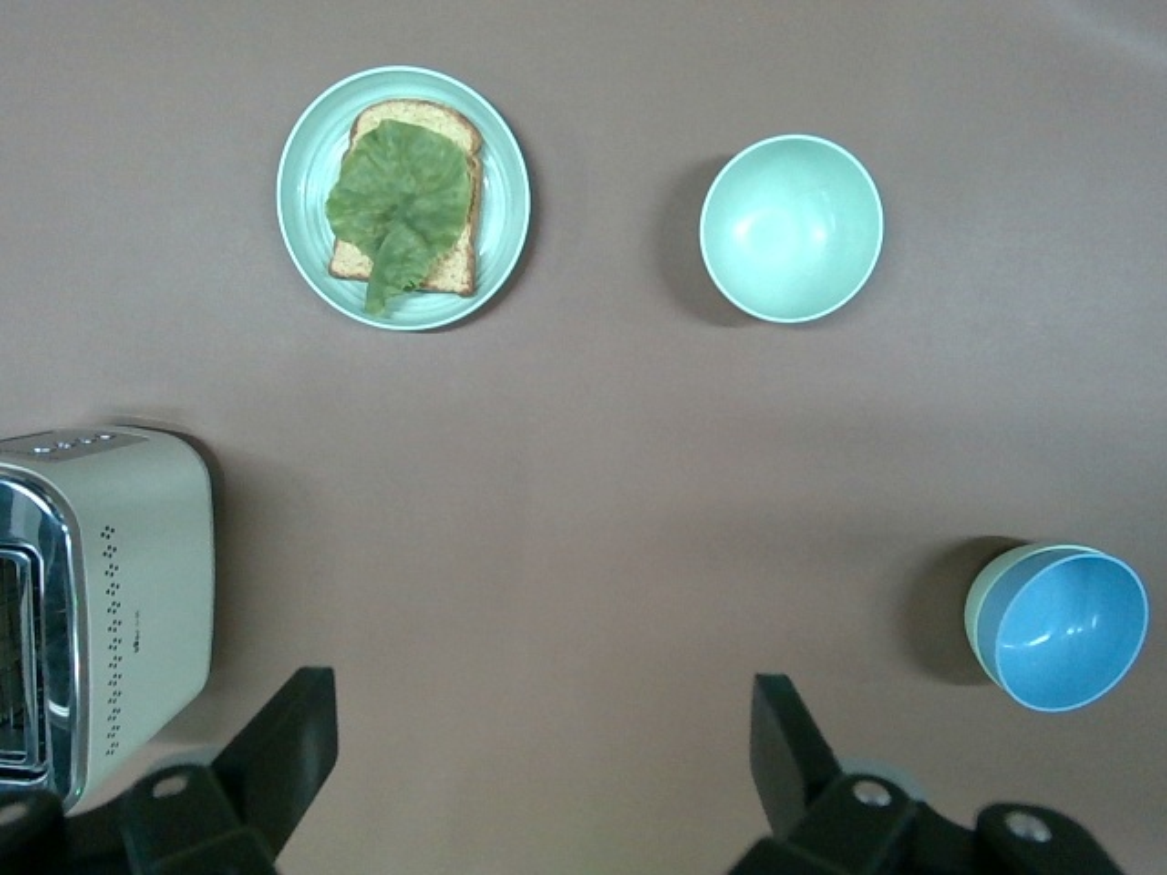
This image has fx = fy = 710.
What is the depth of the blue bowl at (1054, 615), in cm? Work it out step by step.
Actual size ≈ 13.6 cm
Edges: (1057, 545), (1057, 710)
Size in the image = 710 − 545 = 165 px
Distance = focal length × actual size ÷ size in the image = 710 × 13.6 ÷ 165 = 58.5 cm
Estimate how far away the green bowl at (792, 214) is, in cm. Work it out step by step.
Actual size ≈ 13.5 cm
Edges: (792, 135), (792, 321)
Size in the image = 321 − 135 = 186 px
Distance = focal length × actual size ÷ size in the image = 710 × 13.5 ÷ 186 = 51.5 cm
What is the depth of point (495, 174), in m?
0.56
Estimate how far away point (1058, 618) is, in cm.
59.5
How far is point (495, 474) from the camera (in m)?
0.61
